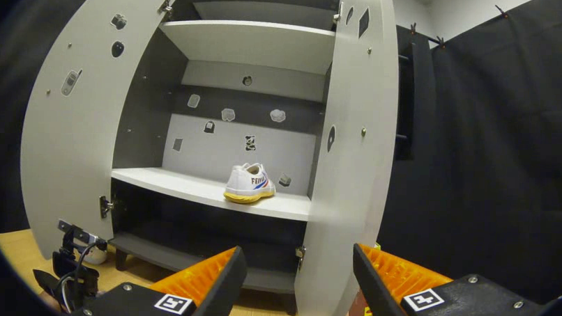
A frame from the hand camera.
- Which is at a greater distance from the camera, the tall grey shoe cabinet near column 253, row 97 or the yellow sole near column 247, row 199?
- Of the tall grey shoe cabinet near column 253, row 97 and the yellow sole near column 247, row 199, the one with the larger depth is the tall grey shoe cabinet.
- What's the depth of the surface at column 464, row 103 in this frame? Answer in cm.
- Along the camera's viewing axis, the surface at column 464, row 103 is 84.3 cm out.
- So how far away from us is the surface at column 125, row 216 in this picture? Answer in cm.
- From where the picture was taken, the surface at column 125, row 216 is about 47.0 cm away.
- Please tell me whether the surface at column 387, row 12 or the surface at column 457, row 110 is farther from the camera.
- In this photo, of the surface at column 387, row 12 and the surface at column 457, row 110, the more distant one is the surface at column 457, row 110.
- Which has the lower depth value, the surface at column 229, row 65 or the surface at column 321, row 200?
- When the surface at column 229, row 65 and the surface at column 321, row 200 are compared by distance to the camera, the closer is the surface at column 321, row 200.
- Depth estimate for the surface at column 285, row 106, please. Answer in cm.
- The z-distance from the camera to the surface at column 285, row 106 is 70.2 cm.
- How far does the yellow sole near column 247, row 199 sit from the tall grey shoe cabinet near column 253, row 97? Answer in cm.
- The estimated distance from the yellow sole near column 247, row 199 to the tall grey shoe cabinet near column 253, row 97 is 42.0 cm.
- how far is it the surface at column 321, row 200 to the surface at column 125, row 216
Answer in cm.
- Between the surface at column 321, row 200 and the surface at column 125, row 216, the distance is 50.9 cm.
